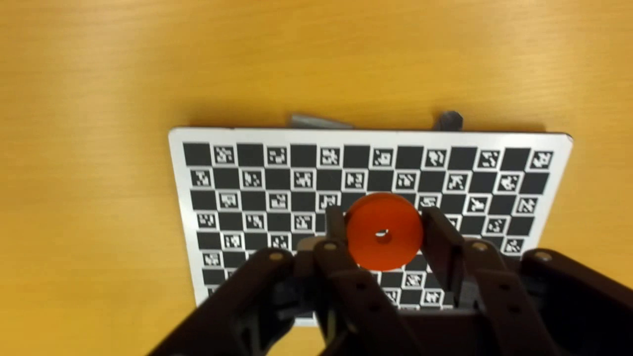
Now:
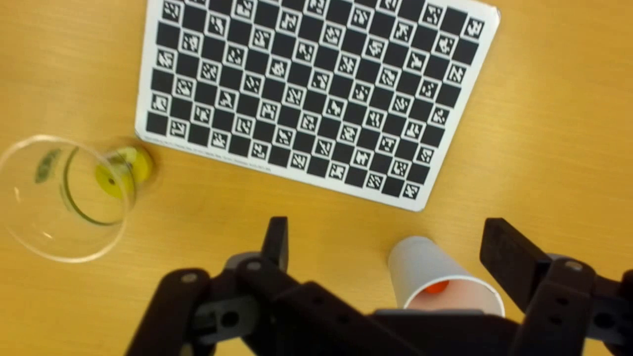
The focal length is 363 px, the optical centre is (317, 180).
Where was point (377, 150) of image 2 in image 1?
hidden
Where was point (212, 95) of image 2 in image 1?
[263, 242]
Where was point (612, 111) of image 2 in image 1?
out of view
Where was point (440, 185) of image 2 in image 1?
hidden
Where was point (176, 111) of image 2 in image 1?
[230, 263]
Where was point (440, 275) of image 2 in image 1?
out of view
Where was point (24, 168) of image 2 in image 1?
out of view
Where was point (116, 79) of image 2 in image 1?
[163, 244]
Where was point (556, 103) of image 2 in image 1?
out of view
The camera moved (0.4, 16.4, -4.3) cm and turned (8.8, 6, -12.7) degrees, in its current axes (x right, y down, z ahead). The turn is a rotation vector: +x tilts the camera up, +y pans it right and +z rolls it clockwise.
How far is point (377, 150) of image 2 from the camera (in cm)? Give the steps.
Same point in image 1: hidden, so can't triangulate
Estimated depth ≈ 36.0 cm
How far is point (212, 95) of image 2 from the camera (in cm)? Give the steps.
Same point in image 1: (263, 242)
Lens distortion: small
With the camera's turn undone = (263, 242) rotated by (-8.8, -6, 12.7) degrees = (201, 284)
Parallax in y = 284 - 95 = 189 px
Pixels from centre = 284 - 180 = 104 px
Depth = (focal length * move down - pixels from centre * move ahead) / parallax = (363 * 16.4 - 104 * (-4.3)) / 189 = (5953.2 - (-447.2)) / 189 = 6400.4 / 189 = 33.9 cm
